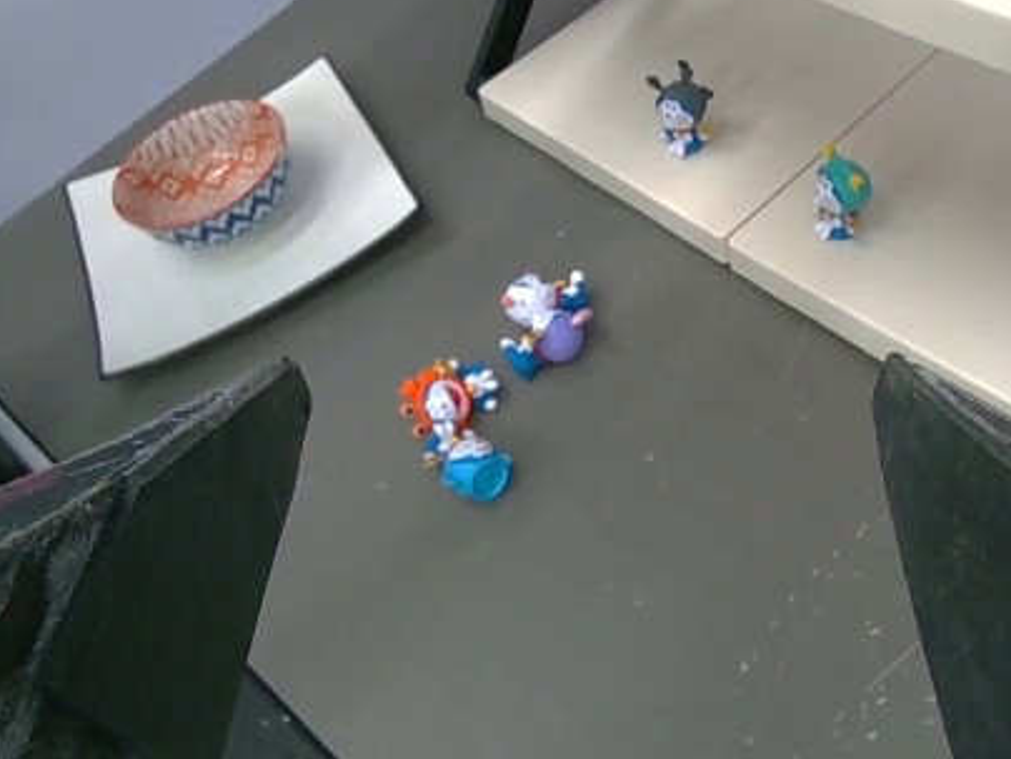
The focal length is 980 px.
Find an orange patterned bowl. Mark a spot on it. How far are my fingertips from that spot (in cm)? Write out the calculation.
Where the fingertips would meet: pixel (588, 382), depth ≈ 14.9 cm
Orange patterned bowl: pixel (198, 184), depth ≈ 66.6 cm
Ahead = object depth - fingertip depth = 66.6 - 14.9 = 51.7 cm
Right of the fingertips ≈ -27.8 cm
Down from the fingertips ≈ -6.4 cm
Distance = √(ahead² + right² + down²) = √(51.7² + (-27.8)² + (-6.4)²) = 59.0 cm
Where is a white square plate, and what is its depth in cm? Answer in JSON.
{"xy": [166, 296], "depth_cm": 62.2}
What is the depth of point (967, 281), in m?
0.483
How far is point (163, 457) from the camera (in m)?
0.102
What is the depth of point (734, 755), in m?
0.391
